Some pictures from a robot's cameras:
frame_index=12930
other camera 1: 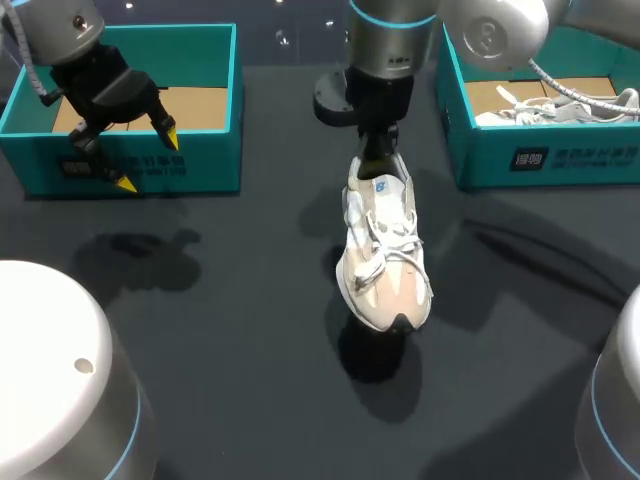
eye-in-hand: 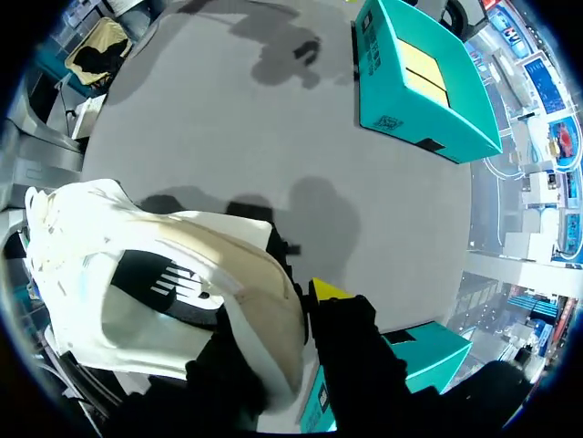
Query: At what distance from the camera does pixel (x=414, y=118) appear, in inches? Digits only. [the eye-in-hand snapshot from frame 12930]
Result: 9.1
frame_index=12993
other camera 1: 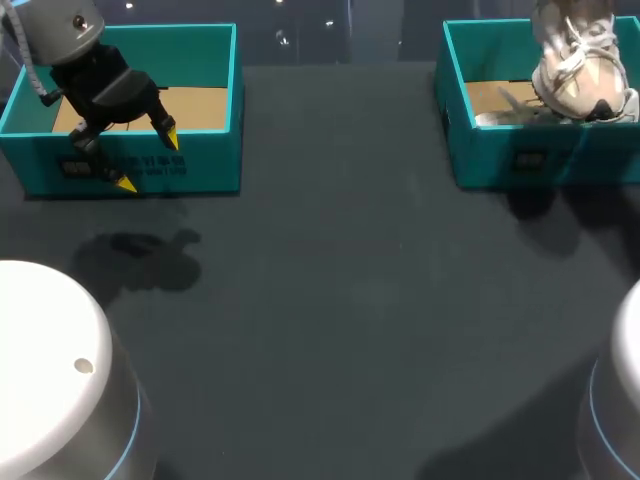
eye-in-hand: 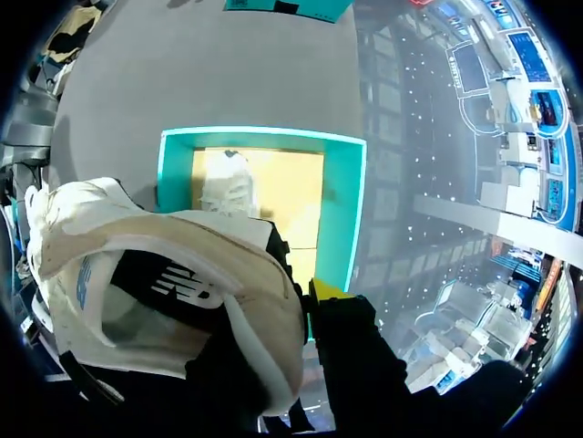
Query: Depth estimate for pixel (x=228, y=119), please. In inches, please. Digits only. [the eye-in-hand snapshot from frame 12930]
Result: 11.1
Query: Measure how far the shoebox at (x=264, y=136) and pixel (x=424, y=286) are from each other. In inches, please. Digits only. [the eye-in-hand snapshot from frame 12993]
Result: 29.5
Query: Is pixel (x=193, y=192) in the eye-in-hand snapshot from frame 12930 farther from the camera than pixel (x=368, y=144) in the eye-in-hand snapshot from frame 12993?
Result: no
